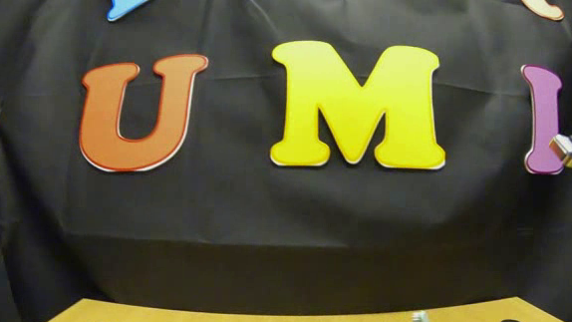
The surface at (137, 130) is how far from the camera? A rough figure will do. Approximately 61 centimeters
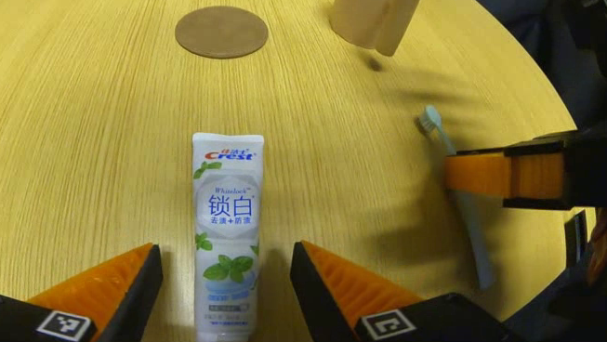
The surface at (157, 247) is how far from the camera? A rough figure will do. Approximately 13 centimeters
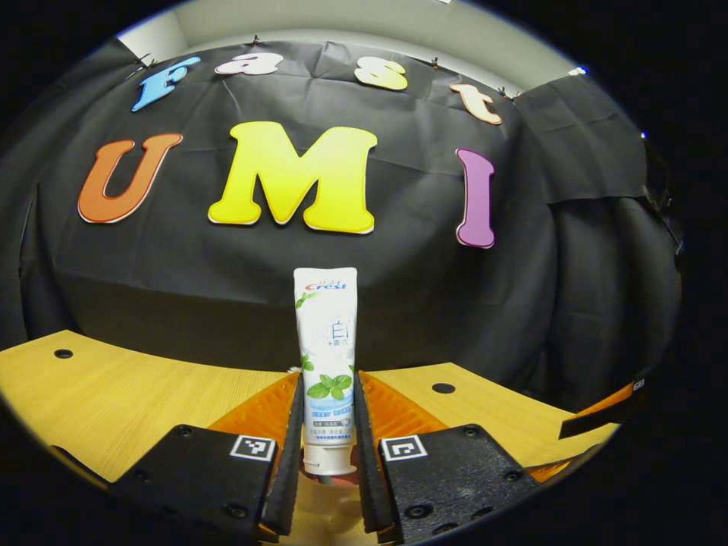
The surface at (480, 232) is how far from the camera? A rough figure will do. Approximately 59 centimeters
